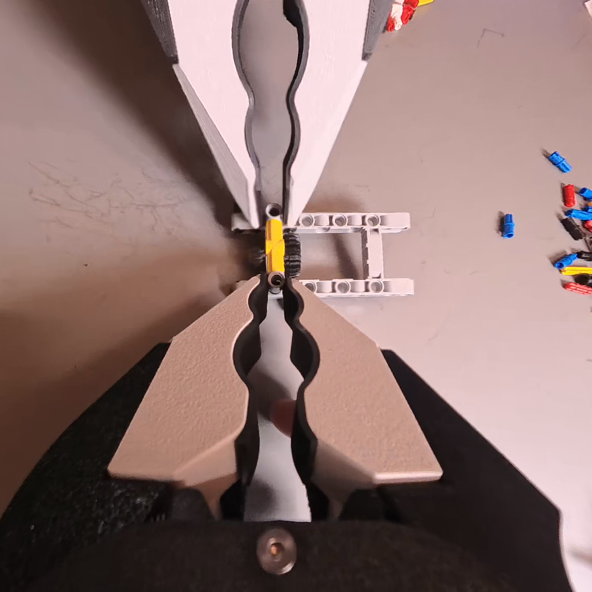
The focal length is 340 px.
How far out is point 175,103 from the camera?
189 mm

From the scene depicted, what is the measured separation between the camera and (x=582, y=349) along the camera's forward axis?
201 mm

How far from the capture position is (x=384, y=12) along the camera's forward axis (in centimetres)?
11.3

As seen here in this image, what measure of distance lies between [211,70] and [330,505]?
6.83 inches

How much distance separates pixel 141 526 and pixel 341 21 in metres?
0.142

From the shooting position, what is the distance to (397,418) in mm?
74

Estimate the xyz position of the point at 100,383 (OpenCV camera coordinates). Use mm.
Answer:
(-83, 37, 138)

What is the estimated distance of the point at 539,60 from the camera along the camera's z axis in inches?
10.83

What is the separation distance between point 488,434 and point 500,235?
4.60 inches

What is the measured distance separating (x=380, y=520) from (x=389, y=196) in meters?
0.180

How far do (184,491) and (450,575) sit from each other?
43 mm

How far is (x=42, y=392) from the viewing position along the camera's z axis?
13.2cm

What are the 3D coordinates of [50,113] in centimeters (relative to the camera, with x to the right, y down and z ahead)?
(-12.5, -9.2, 17.0)

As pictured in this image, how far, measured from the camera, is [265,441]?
14.6 centimetres

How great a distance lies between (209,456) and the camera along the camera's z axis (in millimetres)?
64

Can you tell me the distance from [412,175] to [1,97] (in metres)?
0.223

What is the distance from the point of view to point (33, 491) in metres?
0.056

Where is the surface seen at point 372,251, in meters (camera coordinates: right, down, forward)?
(0.036, -0.021, 0.168)
